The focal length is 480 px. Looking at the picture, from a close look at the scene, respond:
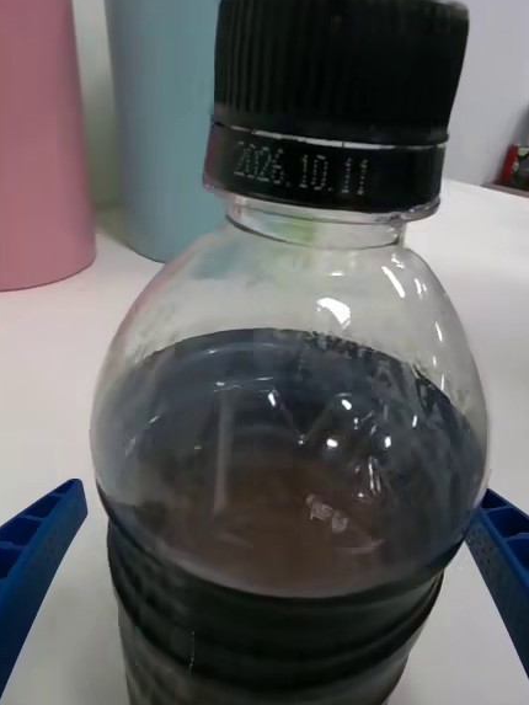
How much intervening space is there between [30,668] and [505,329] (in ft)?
1.22

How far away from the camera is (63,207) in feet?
1.26

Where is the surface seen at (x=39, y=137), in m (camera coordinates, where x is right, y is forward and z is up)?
(-0.162, 0.349, 0.155)

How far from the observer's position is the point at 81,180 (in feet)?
1.31

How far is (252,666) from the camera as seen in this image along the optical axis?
75 millimetres

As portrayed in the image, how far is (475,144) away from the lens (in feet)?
4.06

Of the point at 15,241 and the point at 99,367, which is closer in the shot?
the point at 99,367

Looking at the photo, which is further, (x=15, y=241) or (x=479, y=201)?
(x=479, y=201)

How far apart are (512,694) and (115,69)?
0.47 meters

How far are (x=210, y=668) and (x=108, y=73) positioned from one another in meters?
0.58

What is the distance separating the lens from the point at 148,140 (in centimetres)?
40.0

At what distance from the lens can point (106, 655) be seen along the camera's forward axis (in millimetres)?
163

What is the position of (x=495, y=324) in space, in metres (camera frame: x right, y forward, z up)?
(0.189, 0.391, 0.023)

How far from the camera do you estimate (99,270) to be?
1.409 ft

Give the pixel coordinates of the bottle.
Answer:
(287, 449)

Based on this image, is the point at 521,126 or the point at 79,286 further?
the point at 521,126

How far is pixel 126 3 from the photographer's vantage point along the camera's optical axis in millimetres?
353

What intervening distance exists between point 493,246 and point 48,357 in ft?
1.61
